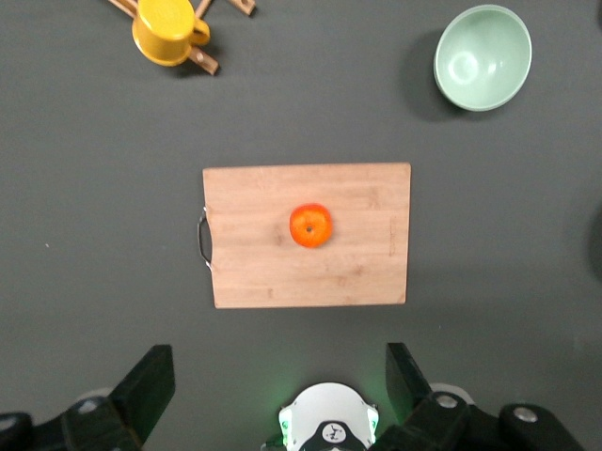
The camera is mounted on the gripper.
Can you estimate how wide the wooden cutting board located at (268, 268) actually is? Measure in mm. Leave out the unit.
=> 324
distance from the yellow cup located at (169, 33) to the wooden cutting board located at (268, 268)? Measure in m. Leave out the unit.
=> 0.366
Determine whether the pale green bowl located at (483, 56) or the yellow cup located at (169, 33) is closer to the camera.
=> yellow cup
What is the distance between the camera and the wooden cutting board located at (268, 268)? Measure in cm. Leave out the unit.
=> 61.4
